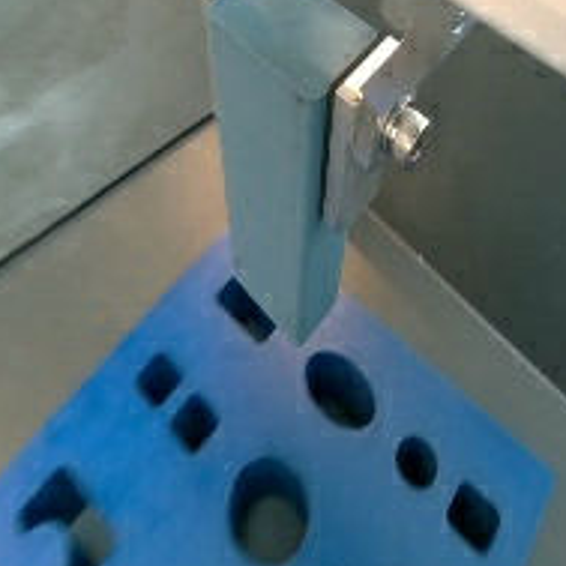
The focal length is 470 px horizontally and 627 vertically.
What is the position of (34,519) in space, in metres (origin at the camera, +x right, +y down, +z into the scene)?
(-0.136, 0.097, 0.254)

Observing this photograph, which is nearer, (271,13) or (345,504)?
(271,13)

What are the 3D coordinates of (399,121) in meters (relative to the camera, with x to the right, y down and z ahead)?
(0.026, -0.027, 0.105)

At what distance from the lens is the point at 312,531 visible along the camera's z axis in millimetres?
241

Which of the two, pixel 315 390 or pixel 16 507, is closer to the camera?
pixel 16 507

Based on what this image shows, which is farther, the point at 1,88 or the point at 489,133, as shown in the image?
the point at 1,88

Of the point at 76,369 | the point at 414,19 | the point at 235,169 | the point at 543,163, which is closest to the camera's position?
the point at 414,19

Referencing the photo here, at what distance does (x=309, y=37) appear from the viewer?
0.366 feet

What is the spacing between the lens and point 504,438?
261mm

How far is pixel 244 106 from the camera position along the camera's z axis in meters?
0.125

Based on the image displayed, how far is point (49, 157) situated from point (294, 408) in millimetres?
282

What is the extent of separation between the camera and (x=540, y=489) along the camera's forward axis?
0.249 metres

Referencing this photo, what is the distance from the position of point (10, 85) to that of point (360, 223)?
31.3 cm

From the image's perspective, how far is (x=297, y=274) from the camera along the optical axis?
0.151m

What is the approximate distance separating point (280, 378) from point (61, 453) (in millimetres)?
127

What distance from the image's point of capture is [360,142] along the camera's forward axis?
0.111 meters

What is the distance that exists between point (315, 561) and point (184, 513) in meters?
0.069

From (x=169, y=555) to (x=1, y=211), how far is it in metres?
0.275

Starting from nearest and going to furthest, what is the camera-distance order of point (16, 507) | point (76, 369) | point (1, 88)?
1. point (16, 507)
2. point (76, 369)
3. point (1, 88)

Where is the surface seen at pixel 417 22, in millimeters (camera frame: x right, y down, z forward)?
(29, -41, 97)

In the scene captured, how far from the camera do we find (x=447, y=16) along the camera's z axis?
0.092 meters

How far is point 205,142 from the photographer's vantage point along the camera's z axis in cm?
44.9

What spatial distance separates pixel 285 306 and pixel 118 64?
0.338 m
